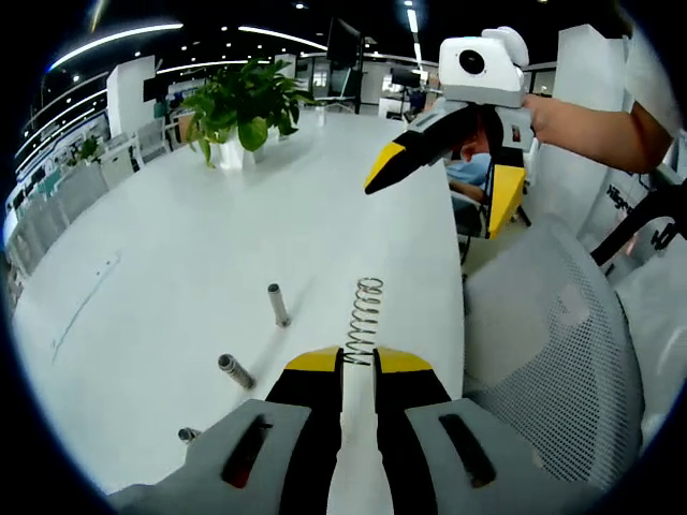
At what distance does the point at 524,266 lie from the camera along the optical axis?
0.210m

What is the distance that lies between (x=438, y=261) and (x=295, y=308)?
218 millimetres

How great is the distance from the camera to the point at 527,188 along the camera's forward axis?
6.887ft

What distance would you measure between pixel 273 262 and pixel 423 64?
20.648 feet

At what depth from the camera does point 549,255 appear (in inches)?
7.08

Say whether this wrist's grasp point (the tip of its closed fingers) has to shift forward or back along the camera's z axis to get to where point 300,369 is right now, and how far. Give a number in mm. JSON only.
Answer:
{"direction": "back", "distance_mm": 32}

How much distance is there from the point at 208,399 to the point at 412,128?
31.8cm

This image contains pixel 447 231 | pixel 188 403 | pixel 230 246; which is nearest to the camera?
pixel 188 403

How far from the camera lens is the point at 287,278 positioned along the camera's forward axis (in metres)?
0.281

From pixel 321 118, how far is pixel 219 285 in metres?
1.123

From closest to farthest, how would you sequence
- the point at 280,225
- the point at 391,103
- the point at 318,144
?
the point at 280,225 < the point at 318,144 < the point at 391,103

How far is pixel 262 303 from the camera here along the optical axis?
0.248 m

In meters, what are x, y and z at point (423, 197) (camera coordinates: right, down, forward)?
(0.158, -0.120, 0.489)

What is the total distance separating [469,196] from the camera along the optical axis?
0.905 metres

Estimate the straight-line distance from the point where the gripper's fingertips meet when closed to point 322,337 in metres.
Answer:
0.120

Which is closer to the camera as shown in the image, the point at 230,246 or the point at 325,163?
the point at 230,246

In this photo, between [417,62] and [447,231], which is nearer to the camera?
[447,231]

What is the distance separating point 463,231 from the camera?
1.101 m

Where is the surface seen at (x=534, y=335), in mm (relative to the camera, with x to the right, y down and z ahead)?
(184, 86, 166)

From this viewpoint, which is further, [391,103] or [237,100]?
[391,103]

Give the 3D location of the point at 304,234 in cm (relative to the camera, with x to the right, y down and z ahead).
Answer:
(-7.7, -2.6, 35.1)

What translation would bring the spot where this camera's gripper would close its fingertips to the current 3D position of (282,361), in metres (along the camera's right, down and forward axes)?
(-0.074, 0.051, 0.084)

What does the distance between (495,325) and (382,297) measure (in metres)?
0.144

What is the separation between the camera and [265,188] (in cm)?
46.3

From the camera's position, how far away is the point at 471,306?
27.0 cm

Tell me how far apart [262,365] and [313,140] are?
0.816m

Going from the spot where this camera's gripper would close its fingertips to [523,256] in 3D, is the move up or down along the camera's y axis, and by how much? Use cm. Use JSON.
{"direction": "up", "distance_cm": 5.1}
